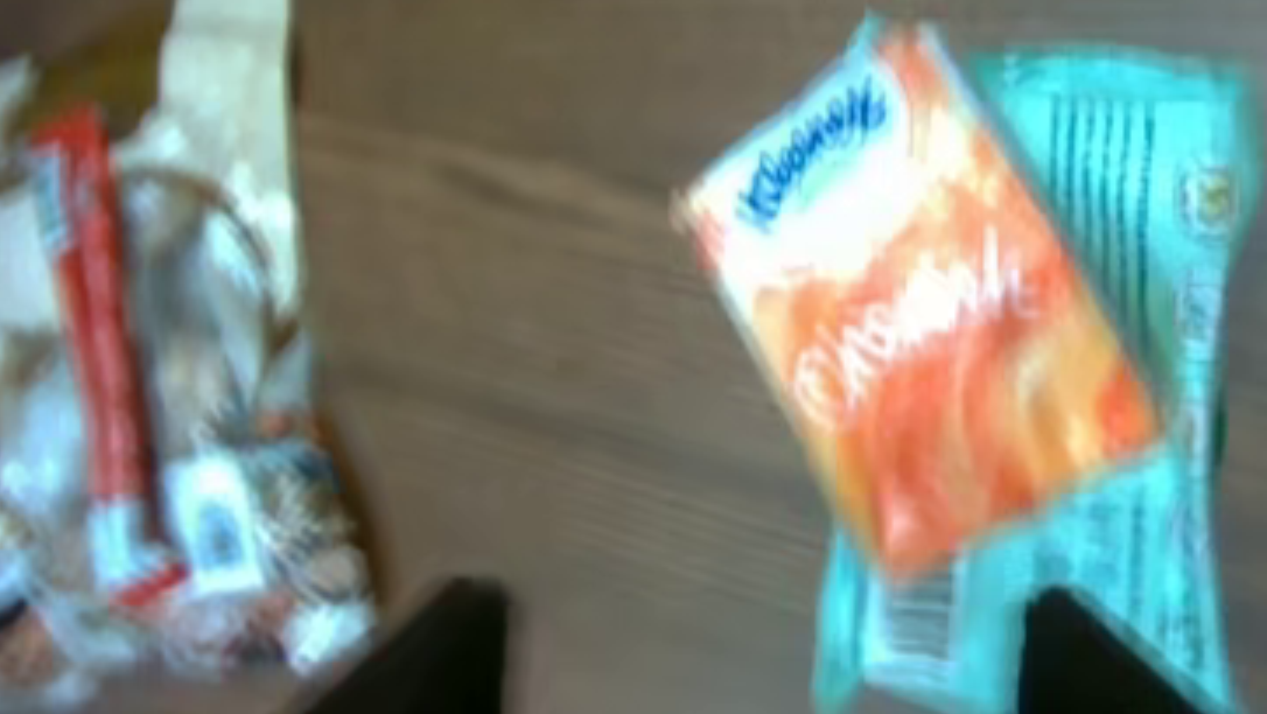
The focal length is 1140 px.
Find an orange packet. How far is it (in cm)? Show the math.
Location: (957, 383)
Edges: (792, 105), (1030, 513)
Apparent size = √((1030 − 792)² + (513 − 105)²) = 472 px
Real size ≈ 7.4 cm
Distance = focal length × real size / apparent size = 1140 × 7.4 / 472 = 17.9 cm
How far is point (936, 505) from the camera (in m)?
0.176
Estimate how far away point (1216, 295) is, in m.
0.184
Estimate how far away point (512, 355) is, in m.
0.348
